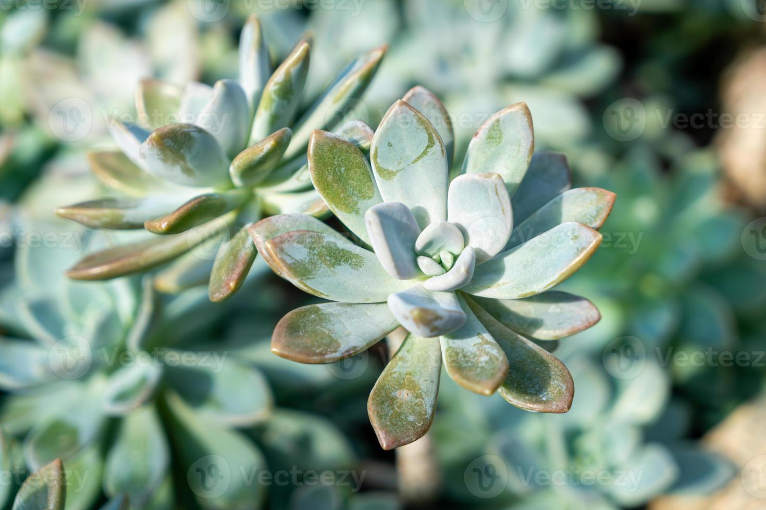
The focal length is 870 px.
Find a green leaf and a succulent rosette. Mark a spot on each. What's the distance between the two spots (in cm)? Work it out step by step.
Green leaf: at (145, 253), depth: about 24.2 cm
Succulent rosette: at (440, 262), depth: about 23.4 cm
Gap across the image: about 8.2 cm
Depth gap = 24.2 - 23.4 = 0.8 cm
Total distance = sqrt(gap across the image^2 + depth gap^2) = sqrt(8.2^2 + 0.8^2) = 8.2 cm
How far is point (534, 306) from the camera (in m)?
0.238
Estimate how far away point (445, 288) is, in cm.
22.3
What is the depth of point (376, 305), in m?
0.229
